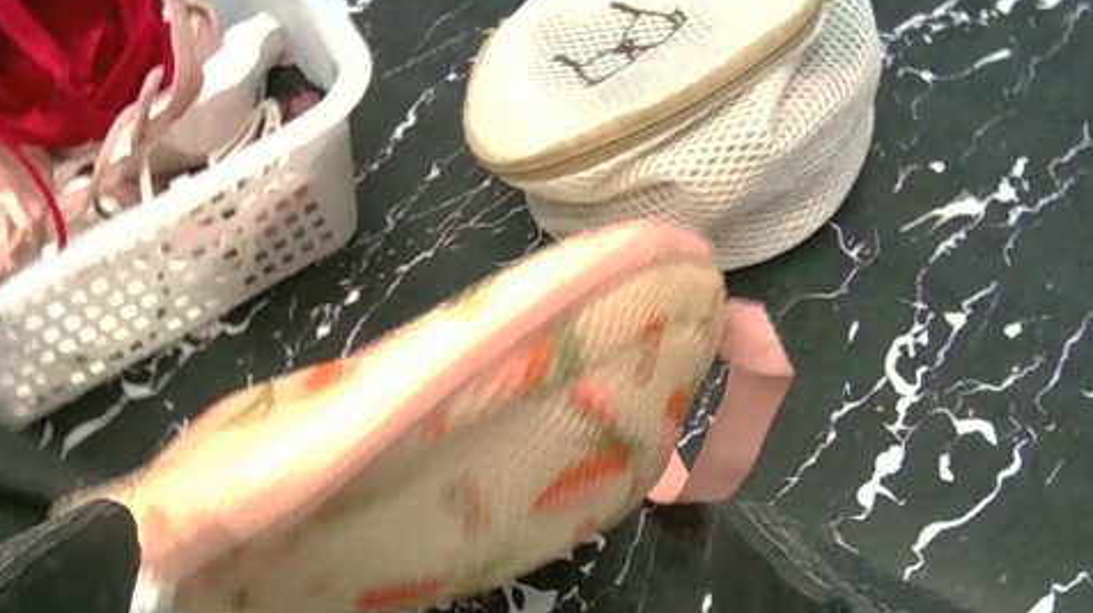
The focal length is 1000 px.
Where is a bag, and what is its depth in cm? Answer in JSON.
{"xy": [671, 83], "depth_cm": 36.1}
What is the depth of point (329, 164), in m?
0.432
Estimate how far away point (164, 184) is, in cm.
46.7
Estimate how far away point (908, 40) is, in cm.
47.9
